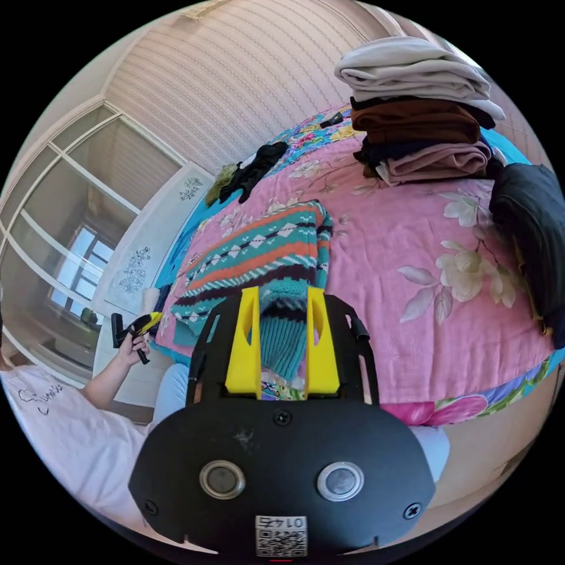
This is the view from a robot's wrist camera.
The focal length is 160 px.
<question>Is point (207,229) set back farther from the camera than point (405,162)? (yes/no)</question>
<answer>Yes.</answer>
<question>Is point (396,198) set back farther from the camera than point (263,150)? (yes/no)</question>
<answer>No.</answer>
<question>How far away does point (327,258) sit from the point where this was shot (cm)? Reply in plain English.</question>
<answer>The camera depth at point (327,258) is 26.6 centimetres.</answer>
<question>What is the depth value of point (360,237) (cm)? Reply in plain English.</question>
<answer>In camera coordinates, point (360,237) has a depth of 25.3 centimetres.</answer>
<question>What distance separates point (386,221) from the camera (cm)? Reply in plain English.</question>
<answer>Measured from the camera, point (386,221) is 23.5 centimetres away.</answer>
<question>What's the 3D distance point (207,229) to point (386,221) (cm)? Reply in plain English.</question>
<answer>A straight line from point (207,229) to point (386,221) would be 85.1 centimetres long.</answer>
